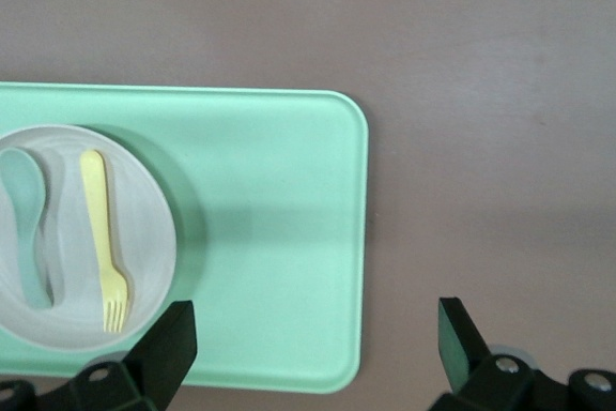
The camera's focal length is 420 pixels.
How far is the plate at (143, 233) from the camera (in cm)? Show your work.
Physical size ≈ 19.8 cm
Edges: (88, 130), (88, 349)
Size in the image = 349 - 130 = 219 px
Distance = focal length × physical size / size in the image = 420 × 19.8 / 219 = 38.0 cm
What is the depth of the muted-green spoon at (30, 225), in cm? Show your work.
Physical size ≈ 14.8 cm
Edges: (15, 147), (47, 307)
Size in the image = √((47 - 15)² + (307 - 147)²) = 163 px
Distance = focal length × physical size / size in the image = 420 × 14.8 / 163 = 38.1 cm
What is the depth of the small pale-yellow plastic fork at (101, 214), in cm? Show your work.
Physical size ≈ 16.3 cm
Edges: (92, 150), (119, 332)
Size in the image = √((119 - 92)² + (332 - 150)²) = 184 px
Distance = focal length × physical size / size in the image = 420 × 16.3 / 184 = 37.2 cm
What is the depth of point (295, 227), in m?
0.356
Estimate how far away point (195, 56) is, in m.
0.347
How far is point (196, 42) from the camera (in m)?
0.345
